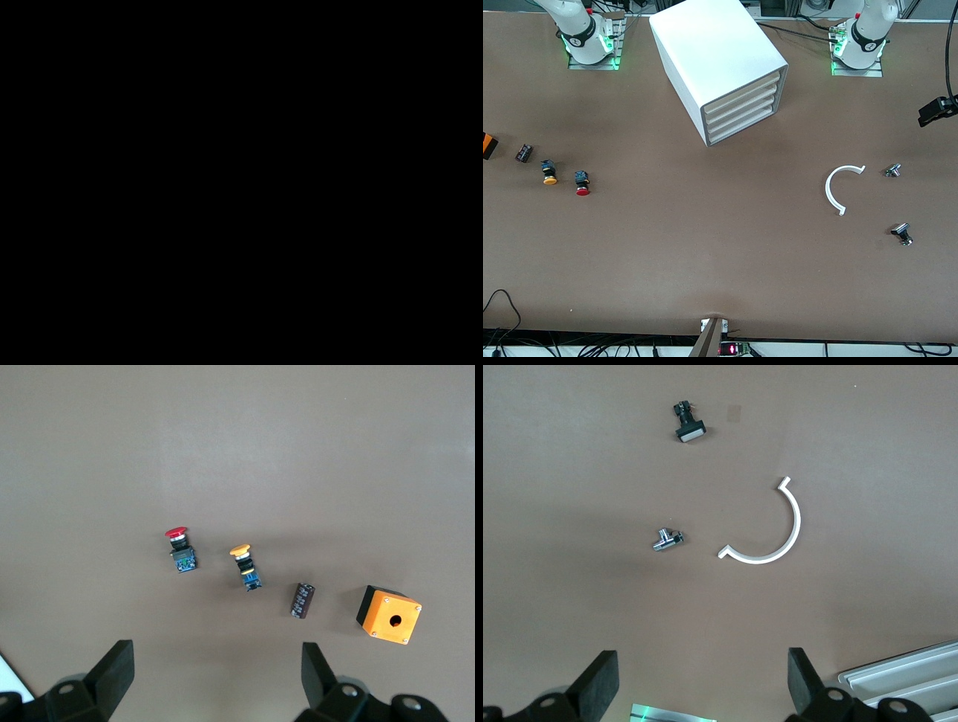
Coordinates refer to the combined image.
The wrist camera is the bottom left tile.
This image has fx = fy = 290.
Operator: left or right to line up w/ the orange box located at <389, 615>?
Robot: Right
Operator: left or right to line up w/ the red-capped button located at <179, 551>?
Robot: Left
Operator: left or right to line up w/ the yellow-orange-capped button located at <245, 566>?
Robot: Right
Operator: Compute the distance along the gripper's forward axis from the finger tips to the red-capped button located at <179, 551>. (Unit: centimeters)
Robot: 35 cm
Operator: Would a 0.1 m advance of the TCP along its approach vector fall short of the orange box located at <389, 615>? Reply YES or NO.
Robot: YES
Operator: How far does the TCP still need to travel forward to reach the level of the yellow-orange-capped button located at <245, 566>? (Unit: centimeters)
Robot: 35 cm
